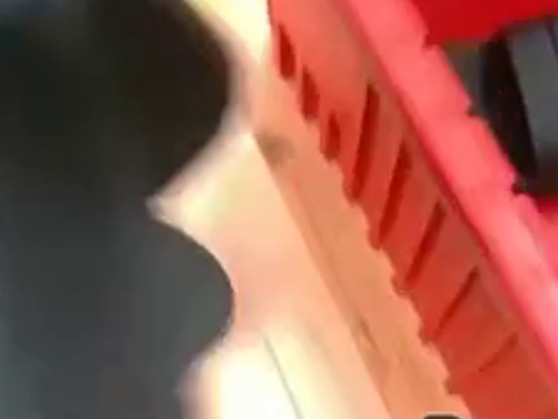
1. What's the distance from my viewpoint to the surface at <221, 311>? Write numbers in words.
Forty-three centimetres
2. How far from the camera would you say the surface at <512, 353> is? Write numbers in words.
Thirty-three centimetres
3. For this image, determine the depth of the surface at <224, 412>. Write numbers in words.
Forty-three centimetres
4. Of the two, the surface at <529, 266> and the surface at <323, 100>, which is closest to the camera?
The surface at <529, 266>
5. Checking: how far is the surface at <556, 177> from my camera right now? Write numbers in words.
Forty-seven centimetres
